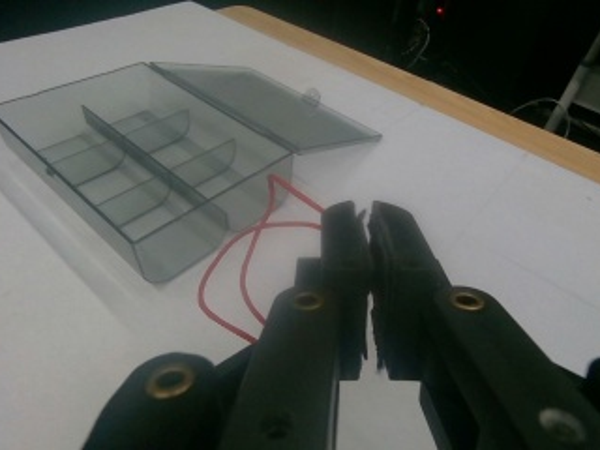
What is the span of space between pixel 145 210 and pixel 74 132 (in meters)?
0.118

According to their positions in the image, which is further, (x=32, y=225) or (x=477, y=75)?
(x=477, y=75)

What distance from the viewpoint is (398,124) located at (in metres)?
0.401

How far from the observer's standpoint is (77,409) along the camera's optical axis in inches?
7.88

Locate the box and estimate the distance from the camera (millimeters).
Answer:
[122, 169], 324 millimeters

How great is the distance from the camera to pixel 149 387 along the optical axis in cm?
5.8

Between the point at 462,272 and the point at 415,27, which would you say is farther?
the point at 415,27

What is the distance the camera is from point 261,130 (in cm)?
30.3

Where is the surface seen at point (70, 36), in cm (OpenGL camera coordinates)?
(-26.7, 22.0, -49.5)

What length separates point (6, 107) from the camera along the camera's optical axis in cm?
30.3

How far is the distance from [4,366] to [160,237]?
0.097m

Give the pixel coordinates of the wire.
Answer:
(220,252)

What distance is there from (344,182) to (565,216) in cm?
18.3

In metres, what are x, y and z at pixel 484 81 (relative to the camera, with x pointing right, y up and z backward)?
(0.805, 0.626, -1.711)

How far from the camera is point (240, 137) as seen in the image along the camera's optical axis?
12.47 inches

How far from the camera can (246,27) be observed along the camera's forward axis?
1.816 ft

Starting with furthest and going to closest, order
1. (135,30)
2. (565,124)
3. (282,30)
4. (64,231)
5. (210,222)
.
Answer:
(565,124), (282,30), (135,30), (64,231), (210,222)

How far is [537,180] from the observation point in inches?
13.64

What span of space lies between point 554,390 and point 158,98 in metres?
0.384
